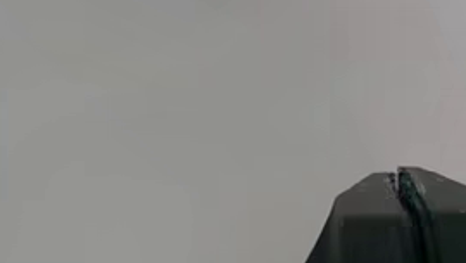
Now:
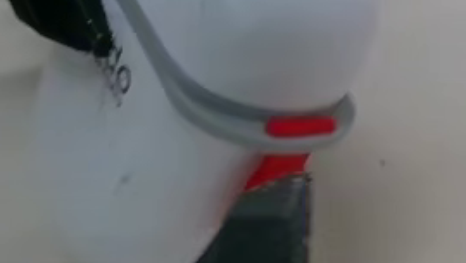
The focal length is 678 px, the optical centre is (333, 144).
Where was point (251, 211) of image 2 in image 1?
on the gripper
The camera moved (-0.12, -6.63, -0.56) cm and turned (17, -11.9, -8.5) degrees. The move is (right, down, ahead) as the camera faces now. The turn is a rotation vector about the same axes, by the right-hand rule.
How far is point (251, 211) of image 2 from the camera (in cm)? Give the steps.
Match in image 1: it moves with the camera, so can't triangulate
Estimated depth ~ 7.7 cm
